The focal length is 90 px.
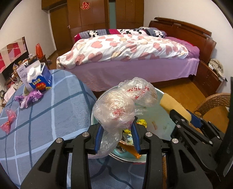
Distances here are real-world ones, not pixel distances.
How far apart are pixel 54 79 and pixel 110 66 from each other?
51.5cm

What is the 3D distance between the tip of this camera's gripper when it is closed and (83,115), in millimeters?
90

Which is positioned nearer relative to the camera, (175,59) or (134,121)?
(134,121)

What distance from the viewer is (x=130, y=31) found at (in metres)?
1.307

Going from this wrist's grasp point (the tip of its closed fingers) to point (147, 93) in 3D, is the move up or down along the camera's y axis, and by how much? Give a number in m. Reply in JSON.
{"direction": "up", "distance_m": 0.038}

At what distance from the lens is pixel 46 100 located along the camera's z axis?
0.727 feet

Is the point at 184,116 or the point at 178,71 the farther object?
the point at 178,71

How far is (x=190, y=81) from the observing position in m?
1.236

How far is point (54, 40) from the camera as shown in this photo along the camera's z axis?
8.322 ft

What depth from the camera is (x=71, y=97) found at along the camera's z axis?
21.8cm

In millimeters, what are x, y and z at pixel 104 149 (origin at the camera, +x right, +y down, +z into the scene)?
(-16, 73, 104)

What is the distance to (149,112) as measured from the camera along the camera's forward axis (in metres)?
0.313

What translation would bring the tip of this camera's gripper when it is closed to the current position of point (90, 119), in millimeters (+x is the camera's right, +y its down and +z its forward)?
(-58, 17, 59)

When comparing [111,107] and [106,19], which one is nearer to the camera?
[111,107]

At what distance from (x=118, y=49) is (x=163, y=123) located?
0.642 m

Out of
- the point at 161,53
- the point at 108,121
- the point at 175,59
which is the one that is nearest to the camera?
the point at 108,121

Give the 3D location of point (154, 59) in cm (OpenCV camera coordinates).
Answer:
(36.7, -34.9, 77.0)

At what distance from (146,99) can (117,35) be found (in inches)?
49.87

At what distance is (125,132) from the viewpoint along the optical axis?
30.1 centimetres

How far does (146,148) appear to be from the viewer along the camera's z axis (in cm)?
6.2

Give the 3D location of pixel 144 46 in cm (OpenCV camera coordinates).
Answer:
(24.9, -44.0, 69.3)

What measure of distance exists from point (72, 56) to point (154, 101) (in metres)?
0.727

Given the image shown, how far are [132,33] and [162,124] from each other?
159.4 centimetres

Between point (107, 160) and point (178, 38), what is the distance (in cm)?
222.2

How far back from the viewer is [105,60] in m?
0.680

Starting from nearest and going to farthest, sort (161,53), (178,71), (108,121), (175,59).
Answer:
(108,121), (161,53), (175,59), (178,71)

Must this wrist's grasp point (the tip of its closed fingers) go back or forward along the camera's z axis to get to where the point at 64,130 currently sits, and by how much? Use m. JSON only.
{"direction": "forward", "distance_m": 0.025}
